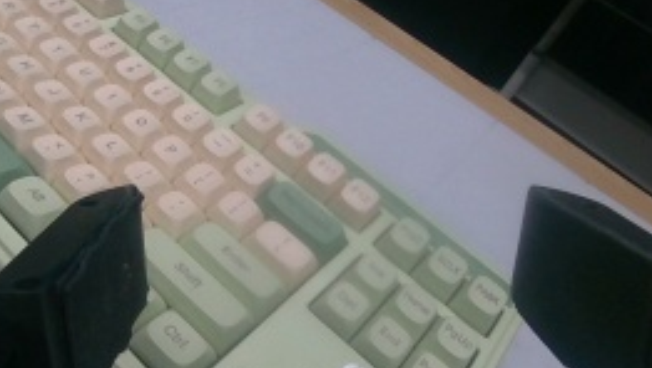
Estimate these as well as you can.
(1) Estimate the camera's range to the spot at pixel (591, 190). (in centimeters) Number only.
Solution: 41.4
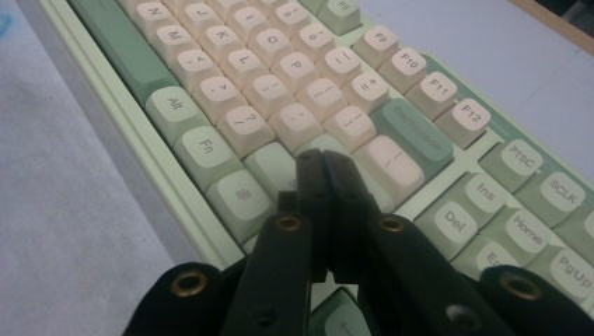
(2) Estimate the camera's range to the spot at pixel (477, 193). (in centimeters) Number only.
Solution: 11.7
